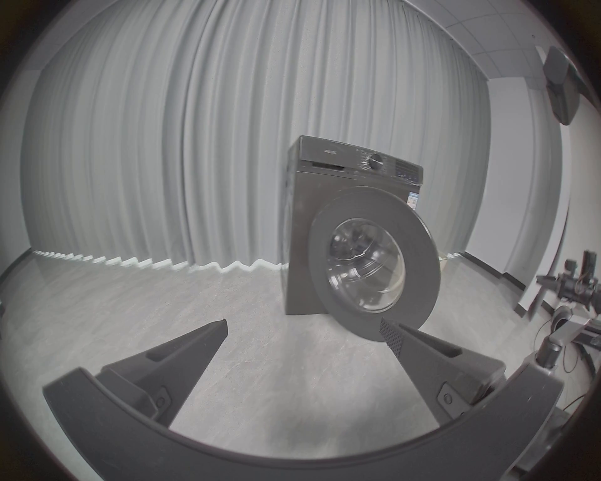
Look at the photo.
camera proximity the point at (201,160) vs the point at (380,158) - the point at (380,158)
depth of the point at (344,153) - 53.0cm
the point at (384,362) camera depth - 58.7cm
